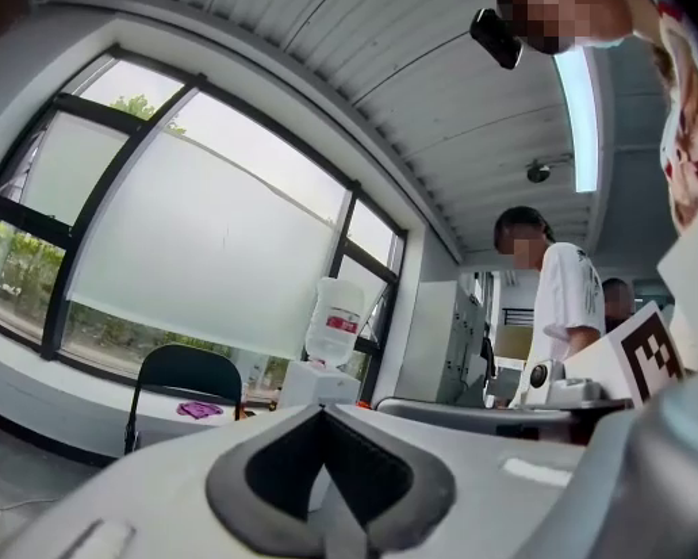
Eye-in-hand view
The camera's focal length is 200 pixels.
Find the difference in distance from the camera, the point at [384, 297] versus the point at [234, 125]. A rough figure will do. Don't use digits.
ninety-three centimetres

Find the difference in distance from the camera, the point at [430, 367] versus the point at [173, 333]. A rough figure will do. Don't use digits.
sixty-seven centimetres

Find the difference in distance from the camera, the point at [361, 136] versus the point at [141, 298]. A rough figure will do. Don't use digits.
seventy-five centimetres

